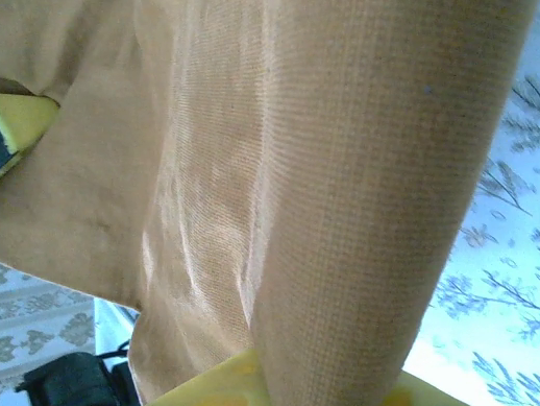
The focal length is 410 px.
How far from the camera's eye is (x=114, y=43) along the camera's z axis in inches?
9.69

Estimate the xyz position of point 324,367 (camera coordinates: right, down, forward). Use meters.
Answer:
(0.008, 0.025, 0.061)

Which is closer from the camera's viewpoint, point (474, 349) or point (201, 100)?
point (201, 100)

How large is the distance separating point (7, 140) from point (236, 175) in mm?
155

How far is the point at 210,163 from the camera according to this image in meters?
0.177

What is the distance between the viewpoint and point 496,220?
19.0 cm

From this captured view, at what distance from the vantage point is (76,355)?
1.446ft

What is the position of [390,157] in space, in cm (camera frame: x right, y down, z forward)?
(1.6, -0.6, 5.3)

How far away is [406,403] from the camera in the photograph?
6.5cm

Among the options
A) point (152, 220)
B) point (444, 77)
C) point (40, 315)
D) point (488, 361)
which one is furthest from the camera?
point (40, 315)

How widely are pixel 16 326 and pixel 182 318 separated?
614 millimetres

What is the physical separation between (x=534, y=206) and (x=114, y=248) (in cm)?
23.4

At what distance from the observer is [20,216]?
255 mm

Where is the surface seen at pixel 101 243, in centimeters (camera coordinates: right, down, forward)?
(-10.5, 2.6, 25.9)

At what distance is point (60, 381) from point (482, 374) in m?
0.394

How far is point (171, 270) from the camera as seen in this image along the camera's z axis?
0.215 metres

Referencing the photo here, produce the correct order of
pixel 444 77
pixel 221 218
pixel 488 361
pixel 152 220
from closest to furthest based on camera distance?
1. pixel 444 77
2. pixel 221 218
3. pixel 488 361
4. pixel 152 220

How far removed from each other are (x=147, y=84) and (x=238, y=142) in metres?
0.107

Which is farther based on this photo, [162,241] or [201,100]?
[162,241]

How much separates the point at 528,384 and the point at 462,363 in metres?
0.033

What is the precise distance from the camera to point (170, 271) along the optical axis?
0.711 ft

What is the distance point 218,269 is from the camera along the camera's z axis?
0.173 meters
